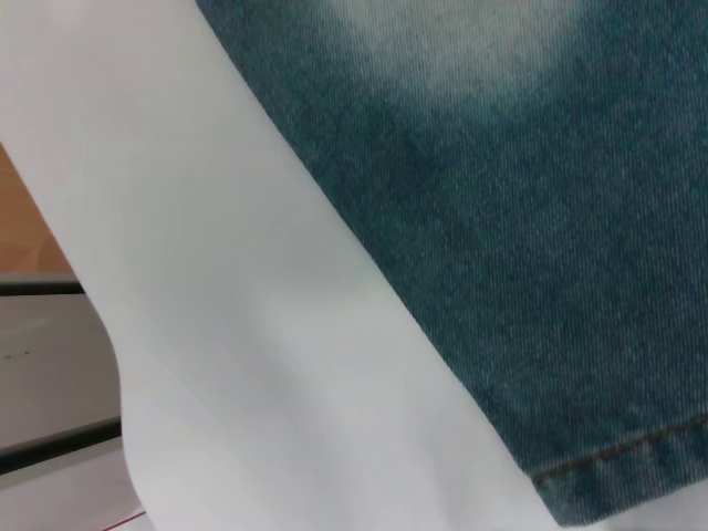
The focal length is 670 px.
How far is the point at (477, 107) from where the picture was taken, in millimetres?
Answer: 214 millimetres
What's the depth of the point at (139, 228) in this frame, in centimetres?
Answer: 25.8 centimetres
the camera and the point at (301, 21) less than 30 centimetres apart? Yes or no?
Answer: Yes
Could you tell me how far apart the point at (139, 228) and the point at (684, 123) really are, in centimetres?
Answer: 19.0 centimetres
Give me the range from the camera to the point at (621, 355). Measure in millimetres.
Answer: 199 millimetres
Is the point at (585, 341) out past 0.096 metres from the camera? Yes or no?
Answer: Yes
